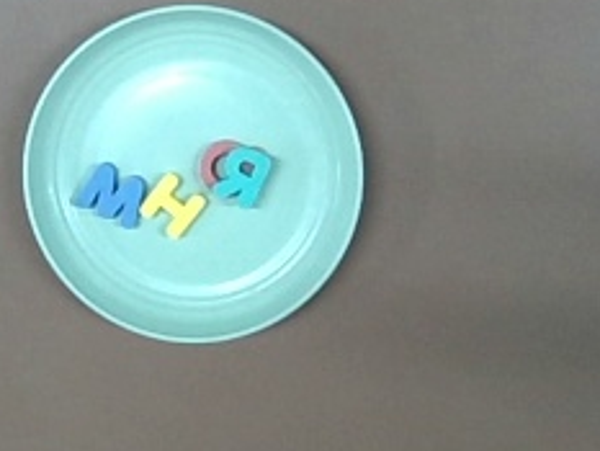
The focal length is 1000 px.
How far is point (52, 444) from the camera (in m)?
0.64
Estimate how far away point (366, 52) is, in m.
0.59
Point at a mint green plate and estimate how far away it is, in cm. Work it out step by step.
Pixel: (148, 81)
Edge pixels: (72, 53), (314, 295)
Span in pixels = √((314 - 72)² + (295 - 53)²) = 342 px
Physical span ≈ 20.1 cm
Depth = focal length × physical span / span in pixels = 1000 × 20.1 / 342 = 58.8 cm
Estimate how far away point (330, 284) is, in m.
0.61
